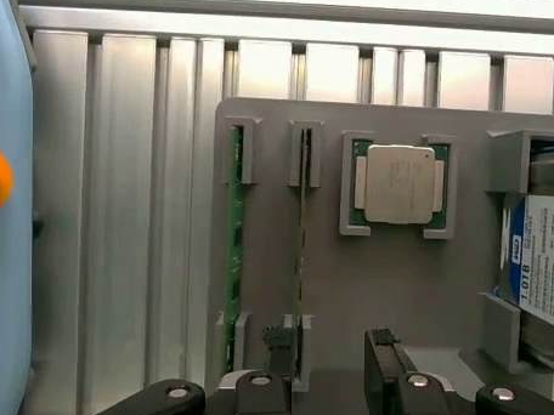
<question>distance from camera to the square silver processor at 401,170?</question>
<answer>26.5 centimeters</answer>
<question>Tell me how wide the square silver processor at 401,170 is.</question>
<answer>3.9 centimeters</answer>
